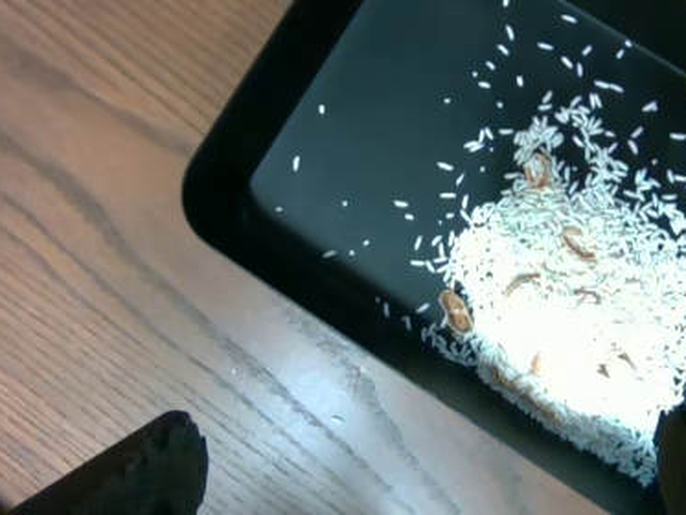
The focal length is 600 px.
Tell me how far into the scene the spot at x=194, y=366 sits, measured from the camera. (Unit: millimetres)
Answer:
303 millimetres from the camera.
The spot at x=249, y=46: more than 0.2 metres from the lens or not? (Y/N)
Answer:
Y
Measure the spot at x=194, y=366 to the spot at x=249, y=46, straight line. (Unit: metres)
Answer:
Around 0.158 metres, point to point.
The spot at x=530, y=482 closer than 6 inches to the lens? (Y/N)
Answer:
N
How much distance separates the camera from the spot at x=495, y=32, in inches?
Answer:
10.4 inches, roughly.
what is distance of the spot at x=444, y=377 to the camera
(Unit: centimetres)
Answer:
Looks like 25.9 centimetres.
